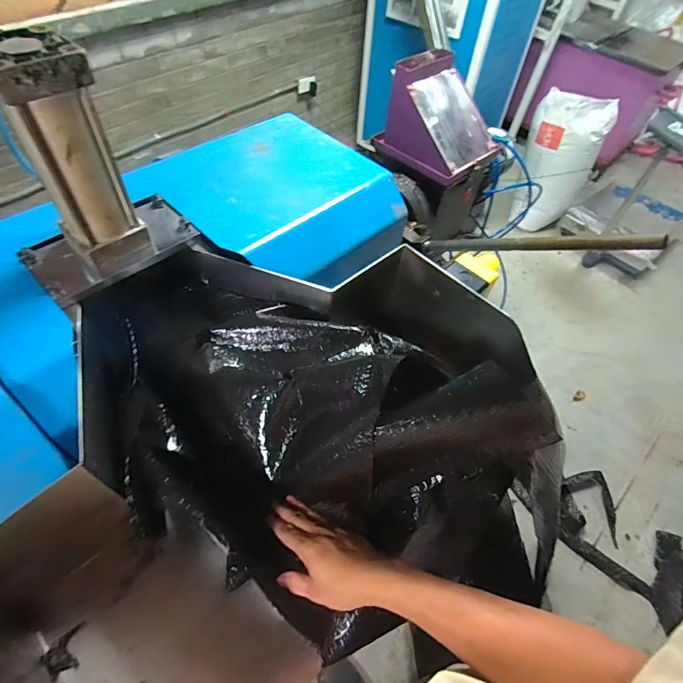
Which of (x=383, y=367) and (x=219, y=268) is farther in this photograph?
(x=219, y=268)

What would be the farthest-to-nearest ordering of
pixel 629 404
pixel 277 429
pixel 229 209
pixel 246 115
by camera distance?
pixel 246 115 → pixel 629 404 → pixel 229 209 → pixel 277 429

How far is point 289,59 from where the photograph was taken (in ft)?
7.313

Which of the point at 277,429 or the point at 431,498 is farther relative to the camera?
the point at 431,498

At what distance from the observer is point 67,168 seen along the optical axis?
500mm

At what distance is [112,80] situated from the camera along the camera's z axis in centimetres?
168.7

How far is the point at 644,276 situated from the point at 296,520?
2.561 metres

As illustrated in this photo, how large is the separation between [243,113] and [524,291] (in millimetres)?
1793

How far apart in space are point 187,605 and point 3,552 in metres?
0.256

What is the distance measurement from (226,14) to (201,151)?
1.552m

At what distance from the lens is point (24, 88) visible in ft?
1.370

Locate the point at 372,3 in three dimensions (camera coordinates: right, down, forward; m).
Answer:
(0.162, -1.771, 2.175)

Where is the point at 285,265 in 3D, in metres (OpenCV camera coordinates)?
(-0.095, -0.128, 0.698)

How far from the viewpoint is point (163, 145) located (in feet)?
6.649

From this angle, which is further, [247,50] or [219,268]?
[247,50]

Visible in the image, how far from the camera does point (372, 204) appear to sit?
2.595ft

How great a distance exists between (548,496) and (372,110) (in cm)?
252.0

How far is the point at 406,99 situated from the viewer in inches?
41.29

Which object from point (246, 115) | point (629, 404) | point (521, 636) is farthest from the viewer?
point (246, 115)

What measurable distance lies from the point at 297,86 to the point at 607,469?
249.0cm

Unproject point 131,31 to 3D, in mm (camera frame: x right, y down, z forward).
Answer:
(-822, -1215, 1625)

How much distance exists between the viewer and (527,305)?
83.09 inches

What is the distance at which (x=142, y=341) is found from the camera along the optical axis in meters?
0.672
